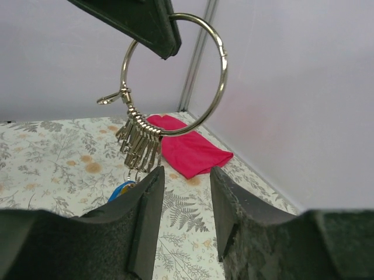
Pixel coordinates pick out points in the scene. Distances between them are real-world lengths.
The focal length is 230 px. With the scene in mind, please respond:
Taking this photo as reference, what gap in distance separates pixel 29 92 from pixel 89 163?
1.047 feet

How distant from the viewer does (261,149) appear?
766mm

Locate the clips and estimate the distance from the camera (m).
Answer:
[139,140], 0.173 m

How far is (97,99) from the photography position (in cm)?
81.3

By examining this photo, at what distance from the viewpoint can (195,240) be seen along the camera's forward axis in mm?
481

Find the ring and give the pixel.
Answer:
[222, 70]

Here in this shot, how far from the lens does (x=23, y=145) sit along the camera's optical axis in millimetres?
575

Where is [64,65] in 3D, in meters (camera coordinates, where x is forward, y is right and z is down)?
(0.693, -0.381, -0.236)

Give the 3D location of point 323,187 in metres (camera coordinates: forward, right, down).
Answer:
(0.622, 0.369, 0.123)

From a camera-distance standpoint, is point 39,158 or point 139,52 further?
point 139,52

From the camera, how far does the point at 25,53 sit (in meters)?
0.623

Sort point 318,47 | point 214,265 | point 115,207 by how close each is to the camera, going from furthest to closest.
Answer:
point 318,47 → point 214,265 → point 115,207

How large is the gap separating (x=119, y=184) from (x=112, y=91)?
1.351ft

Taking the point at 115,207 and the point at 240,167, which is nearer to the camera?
the point at 115,207

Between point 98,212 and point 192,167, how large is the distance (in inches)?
23.35

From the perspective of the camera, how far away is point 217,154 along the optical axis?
0.751 metres

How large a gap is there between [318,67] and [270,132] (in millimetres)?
229

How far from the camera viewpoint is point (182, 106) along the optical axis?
1.050 meters

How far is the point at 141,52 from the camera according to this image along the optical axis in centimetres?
80.5
